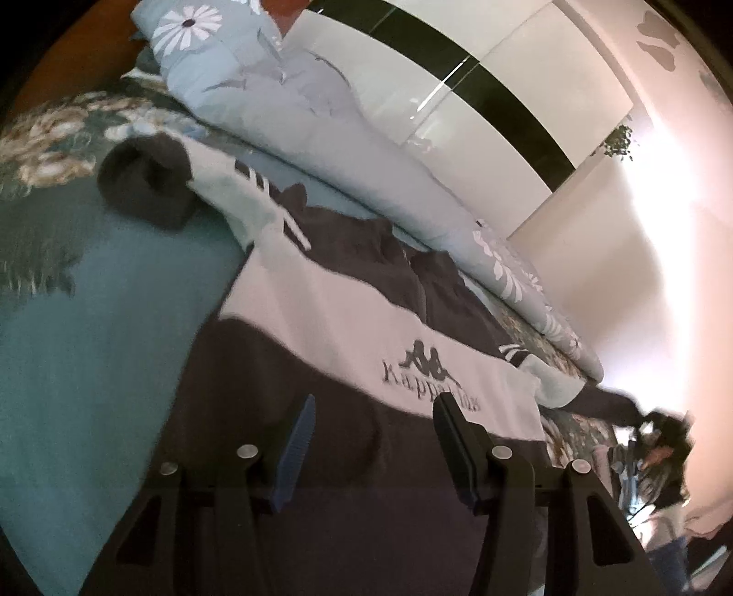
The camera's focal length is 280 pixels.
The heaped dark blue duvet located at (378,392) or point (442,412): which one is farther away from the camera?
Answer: heaped dark blue duvet not visible
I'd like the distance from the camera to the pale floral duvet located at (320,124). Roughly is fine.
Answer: 53 cm
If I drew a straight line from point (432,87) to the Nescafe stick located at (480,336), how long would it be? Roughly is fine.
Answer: not in frame
